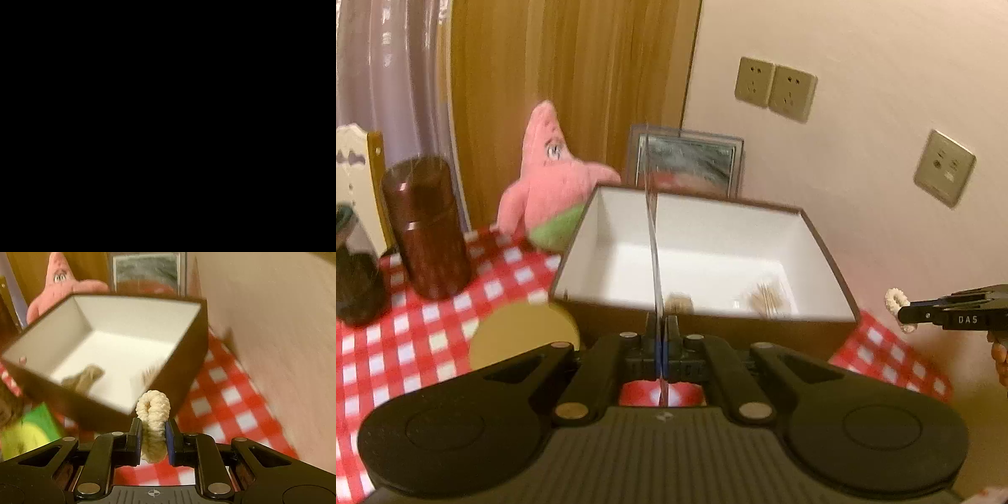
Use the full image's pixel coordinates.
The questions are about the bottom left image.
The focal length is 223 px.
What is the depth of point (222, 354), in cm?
42.4
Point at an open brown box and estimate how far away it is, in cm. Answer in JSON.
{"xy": [189, 355], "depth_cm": 33.0}
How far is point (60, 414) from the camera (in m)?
0.372
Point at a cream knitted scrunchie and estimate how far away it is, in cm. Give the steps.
Location: (154, 417)
Opposite edges: (152, 390), (152, 463)
Apparent size = 463 − 390 = 73 px
Physical size ≈ 4.9 cm
Distance = focal length × physical size ÷ apparent size = 223 × 4.9 ÷ 73 = 15.0 cm
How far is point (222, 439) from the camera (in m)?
0.298
